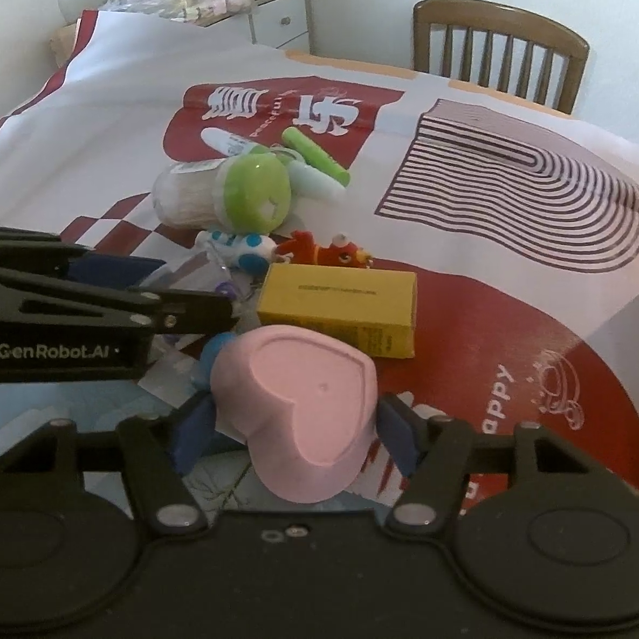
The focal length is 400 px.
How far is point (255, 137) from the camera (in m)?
0.33
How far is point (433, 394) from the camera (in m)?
0.18
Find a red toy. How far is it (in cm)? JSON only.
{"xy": [299, 251], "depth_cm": 20.8}
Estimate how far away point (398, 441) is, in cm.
10.9
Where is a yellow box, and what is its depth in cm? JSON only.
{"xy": [367, 309], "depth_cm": 17.5}
